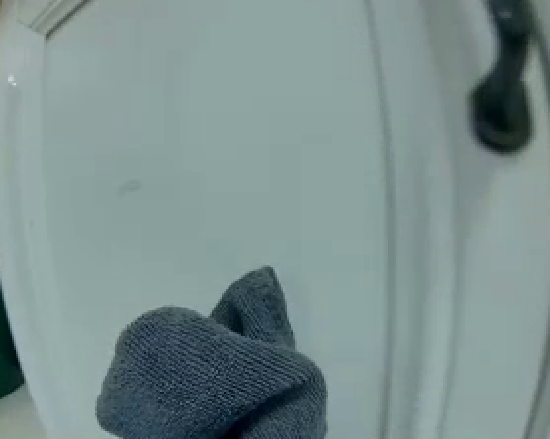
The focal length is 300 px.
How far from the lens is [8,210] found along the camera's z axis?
189mm

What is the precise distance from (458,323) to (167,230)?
0.121 meters

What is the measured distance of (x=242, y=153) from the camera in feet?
0.387

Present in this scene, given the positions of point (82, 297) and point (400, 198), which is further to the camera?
point (82, 297)

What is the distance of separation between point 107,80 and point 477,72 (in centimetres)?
16.6

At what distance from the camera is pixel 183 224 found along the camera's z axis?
128 millimetres

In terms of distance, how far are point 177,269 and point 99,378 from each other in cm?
10.2

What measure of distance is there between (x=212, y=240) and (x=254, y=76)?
2.64 inches

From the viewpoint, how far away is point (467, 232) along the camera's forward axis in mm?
85

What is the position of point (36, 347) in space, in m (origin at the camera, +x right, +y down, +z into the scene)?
(-0.187, 0.088, 0.178)

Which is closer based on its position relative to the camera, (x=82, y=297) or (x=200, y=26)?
(x=200, y=26)

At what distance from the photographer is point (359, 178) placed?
0.333ft

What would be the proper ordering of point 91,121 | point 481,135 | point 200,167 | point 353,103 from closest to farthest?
point 481,135
point 353,103
point 200,167
point 91,121

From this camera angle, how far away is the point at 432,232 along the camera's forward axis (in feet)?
0.296

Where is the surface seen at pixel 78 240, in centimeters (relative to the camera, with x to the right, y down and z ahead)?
(-11.4, 0.7, 15.6)

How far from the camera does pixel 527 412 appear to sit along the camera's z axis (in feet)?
0.232

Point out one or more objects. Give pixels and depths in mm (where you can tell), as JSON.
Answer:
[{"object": "handles", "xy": [505, 0]}, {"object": "cloth", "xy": [216, 380], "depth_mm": 79}]

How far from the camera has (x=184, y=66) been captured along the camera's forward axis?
130mm
